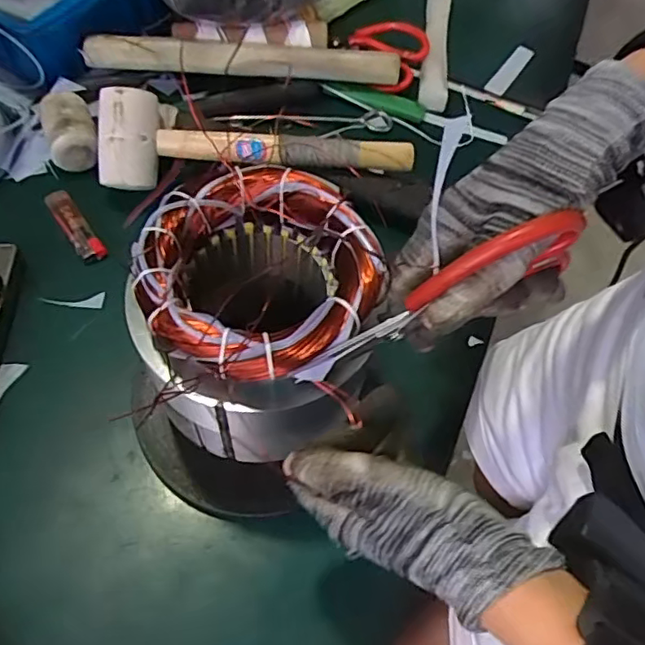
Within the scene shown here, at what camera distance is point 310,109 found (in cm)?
63.2

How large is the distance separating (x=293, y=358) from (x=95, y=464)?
0.749ft

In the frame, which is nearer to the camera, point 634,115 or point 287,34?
point 634,115

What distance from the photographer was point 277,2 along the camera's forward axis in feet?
2.04

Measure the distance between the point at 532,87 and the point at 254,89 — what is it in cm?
33.2

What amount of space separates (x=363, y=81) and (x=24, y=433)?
0.49m

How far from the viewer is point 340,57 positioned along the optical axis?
627 mm

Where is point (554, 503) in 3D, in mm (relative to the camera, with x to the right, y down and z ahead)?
(174, 136, 438)

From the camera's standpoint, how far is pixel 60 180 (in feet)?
1.86

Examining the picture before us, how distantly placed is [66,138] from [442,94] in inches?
15.94

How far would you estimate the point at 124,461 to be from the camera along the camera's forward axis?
445 mm

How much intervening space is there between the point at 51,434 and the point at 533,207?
38.1 cm

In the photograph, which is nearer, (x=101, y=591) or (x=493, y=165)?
(x=493, y=165)

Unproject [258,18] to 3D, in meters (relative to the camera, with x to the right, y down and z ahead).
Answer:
(-0.069, -0.328, 0.629)

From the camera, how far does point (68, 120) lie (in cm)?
54.7

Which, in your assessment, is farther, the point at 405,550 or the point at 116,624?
the point at 116,624

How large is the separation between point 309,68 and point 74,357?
0.38m

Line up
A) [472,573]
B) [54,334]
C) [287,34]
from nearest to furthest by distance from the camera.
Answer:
1. [472,573]
2. [54,334]
3. [287,34]

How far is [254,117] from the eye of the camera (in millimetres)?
621

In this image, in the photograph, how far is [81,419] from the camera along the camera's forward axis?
1.500 ft

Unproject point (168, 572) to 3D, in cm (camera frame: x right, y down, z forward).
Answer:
(-10.9, 17.7, 41.4)

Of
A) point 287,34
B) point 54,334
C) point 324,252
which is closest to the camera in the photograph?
point 324,252

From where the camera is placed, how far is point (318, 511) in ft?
0.96
